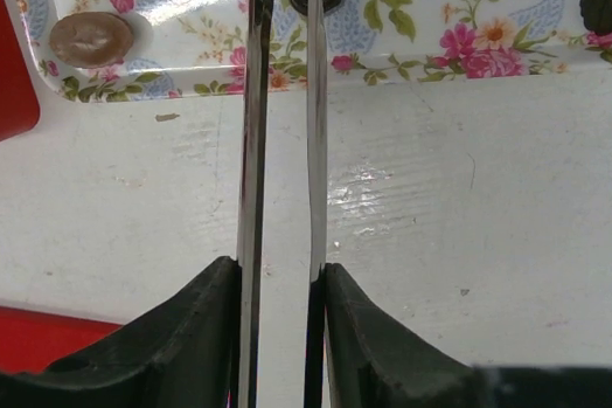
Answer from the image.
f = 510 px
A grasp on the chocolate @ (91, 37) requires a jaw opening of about 24 mm.
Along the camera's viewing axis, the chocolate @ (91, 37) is 225 mm out.
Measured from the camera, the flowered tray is 225 mm away.
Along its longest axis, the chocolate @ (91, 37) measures 38 mm.
